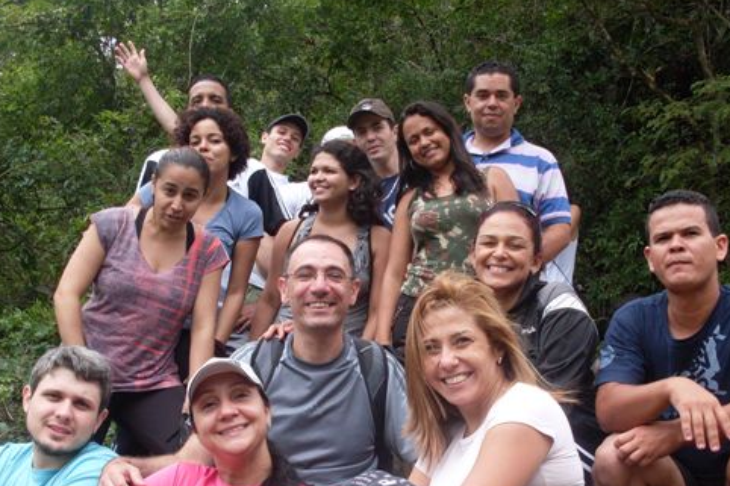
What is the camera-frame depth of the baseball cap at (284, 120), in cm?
410.0
